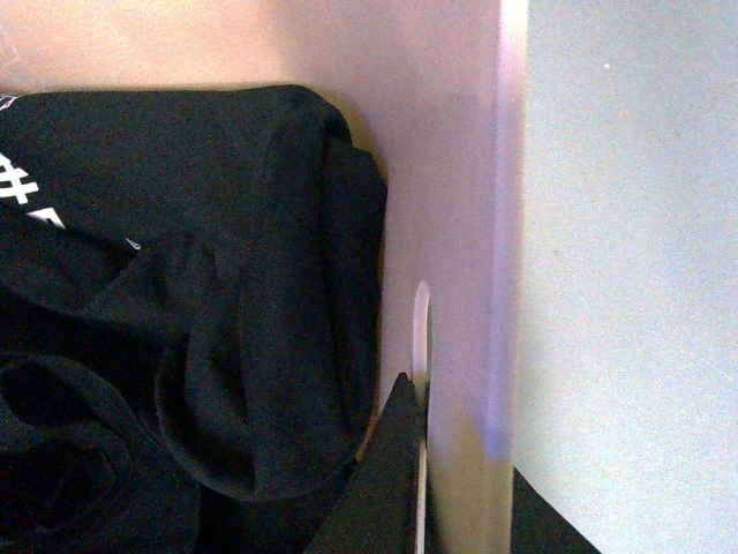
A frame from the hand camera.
what is distance of the surface at [105, 406] to the camera
Answer in a sentence. In this image, the depth of the surface at [105, 406] is roughly 214 millimetres.
Estimate the distance between the camera and the handle cut-out at [421, 335]. Answer in a sentence. Along the camera's viewing axis, the handle cut-out at [421, 335] is 98 millimetres out.
I want to know how far the surface at [250, 60] is from the camera. Answer in a sentence. The range from the camera to the surface at [250, 60] is 169 millimetres.
Along the viewing direction, how far away is the surface at [348, 209]? Answer in a sentence. Looking through the camera, the surface at [348, 209] is about 161 millimetres away.
The surface at [373, 483] — depth? Answer in a sentence. The surface at [373, 483] appears at a camera distance of 66 millimetres.
